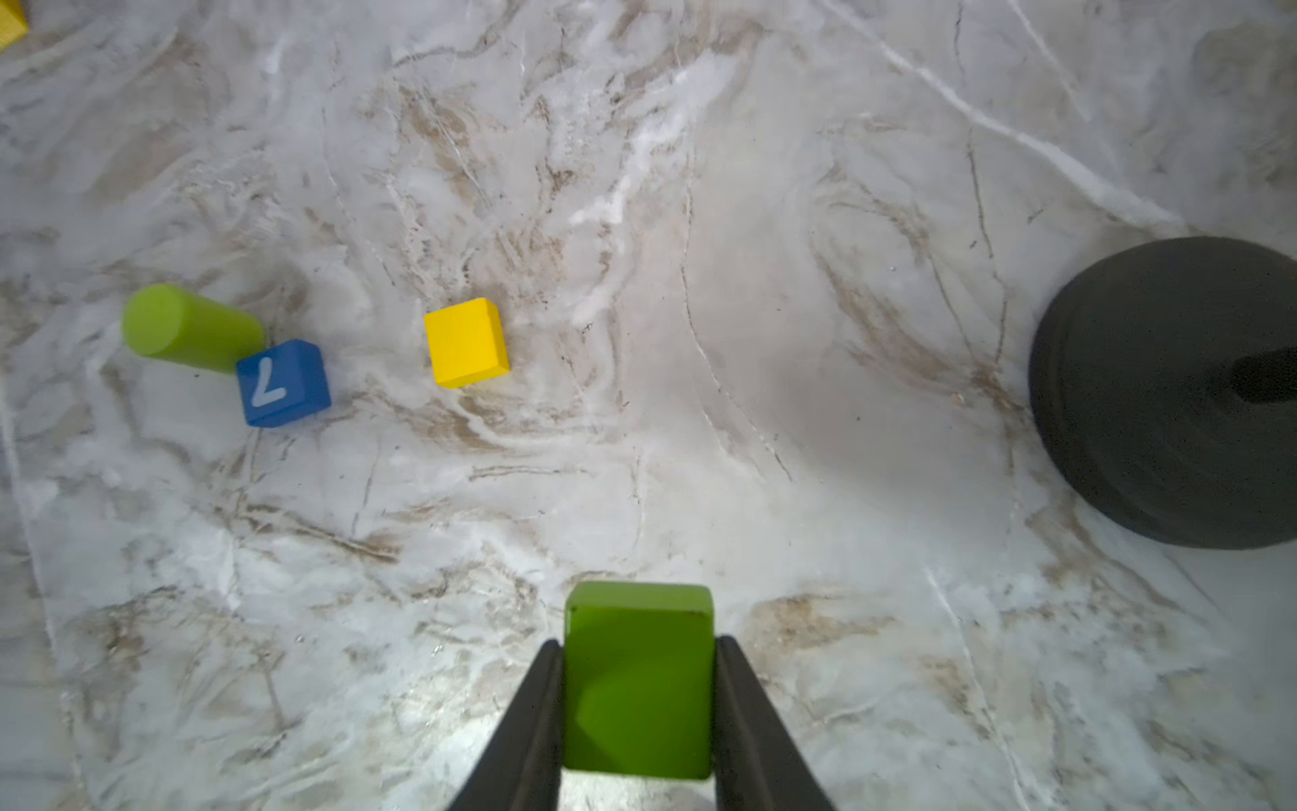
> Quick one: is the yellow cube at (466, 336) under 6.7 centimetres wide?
yes
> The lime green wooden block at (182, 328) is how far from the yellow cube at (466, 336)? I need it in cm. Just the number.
11.2
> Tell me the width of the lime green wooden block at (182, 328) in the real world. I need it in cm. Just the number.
2.7
